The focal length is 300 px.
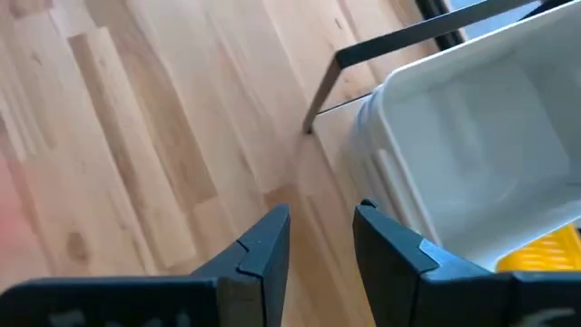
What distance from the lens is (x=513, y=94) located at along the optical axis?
30.9 cm

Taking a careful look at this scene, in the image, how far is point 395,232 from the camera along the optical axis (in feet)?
0.262

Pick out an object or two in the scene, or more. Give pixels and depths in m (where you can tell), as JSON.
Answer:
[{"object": "black shelf rod", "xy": [408, 41], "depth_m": 0.179}, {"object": "clear basket", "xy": [482, 136]}]

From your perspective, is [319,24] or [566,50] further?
[319,24]

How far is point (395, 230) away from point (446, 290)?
29mm

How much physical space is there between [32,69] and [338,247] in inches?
15.41

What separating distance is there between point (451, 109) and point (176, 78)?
0.304 metres

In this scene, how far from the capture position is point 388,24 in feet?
1.222

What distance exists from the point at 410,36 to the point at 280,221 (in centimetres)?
15.4

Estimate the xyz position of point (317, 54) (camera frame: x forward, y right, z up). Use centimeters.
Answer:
(35.7, 2.7, 13.5)

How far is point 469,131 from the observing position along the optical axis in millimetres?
306

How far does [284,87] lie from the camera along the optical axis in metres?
0.348

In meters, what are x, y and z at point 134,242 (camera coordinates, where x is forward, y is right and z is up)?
(0.309, -0.169, -0.082)

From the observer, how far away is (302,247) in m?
0.326

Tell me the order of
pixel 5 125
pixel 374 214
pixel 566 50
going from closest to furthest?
pixel 374 214, pixel 566 50, pixel 5 125

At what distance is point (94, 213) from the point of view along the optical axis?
0.309 meters

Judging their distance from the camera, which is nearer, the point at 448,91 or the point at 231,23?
the point at 448,91

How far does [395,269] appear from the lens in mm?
72
